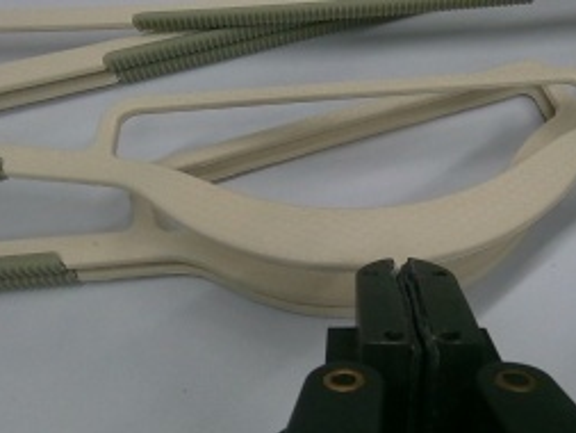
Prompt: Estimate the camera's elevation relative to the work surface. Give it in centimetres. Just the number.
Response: 14.6

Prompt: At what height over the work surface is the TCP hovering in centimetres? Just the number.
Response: 3.9

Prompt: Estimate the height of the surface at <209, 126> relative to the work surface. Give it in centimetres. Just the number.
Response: 0.0

